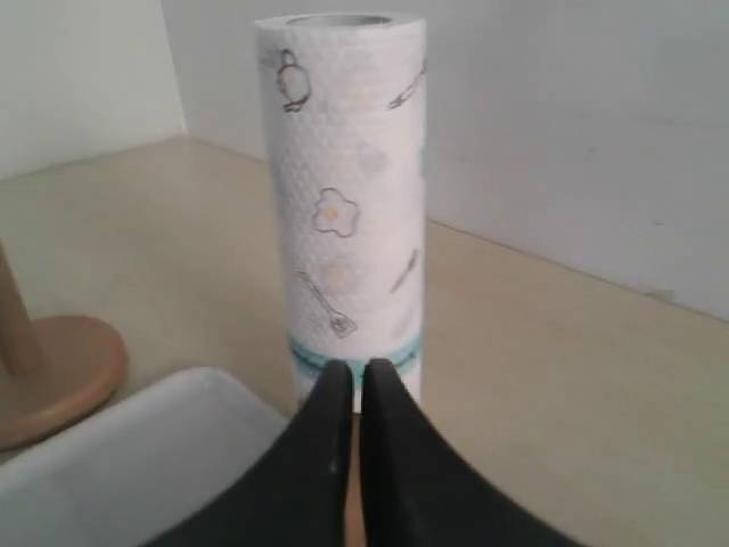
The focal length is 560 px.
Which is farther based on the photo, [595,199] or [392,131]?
[595,199]

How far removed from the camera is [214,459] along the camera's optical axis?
13.59 inches

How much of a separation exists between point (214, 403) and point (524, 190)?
13.87 inches

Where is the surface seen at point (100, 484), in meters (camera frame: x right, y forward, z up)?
(-0.153, 0.330, -0.136)

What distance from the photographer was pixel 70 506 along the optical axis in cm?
31.8

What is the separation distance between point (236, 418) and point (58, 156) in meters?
0.685

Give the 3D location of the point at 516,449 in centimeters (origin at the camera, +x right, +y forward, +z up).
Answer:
(9.4, 34.6, -12.2)

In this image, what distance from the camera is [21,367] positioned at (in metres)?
0.385

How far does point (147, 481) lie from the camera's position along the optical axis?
33.2 cm

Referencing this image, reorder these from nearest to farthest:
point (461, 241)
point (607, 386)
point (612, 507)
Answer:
point (612, 507)
point (607, 386)
point (461, 241)

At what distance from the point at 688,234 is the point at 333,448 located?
0.463 m

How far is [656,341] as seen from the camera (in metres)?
0.442

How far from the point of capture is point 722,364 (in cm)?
41.4

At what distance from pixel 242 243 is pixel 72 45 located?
469 mm

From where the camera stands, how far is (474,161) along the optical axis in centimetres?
58.8

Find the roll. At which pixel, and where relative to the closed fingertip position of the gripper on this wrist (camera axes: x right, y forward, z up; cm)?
[347, 205], offset (-0.6, 13.3, 5.2)

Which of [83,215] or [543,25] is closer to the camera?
[543,25]

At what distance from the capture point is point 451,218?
2.117 ft
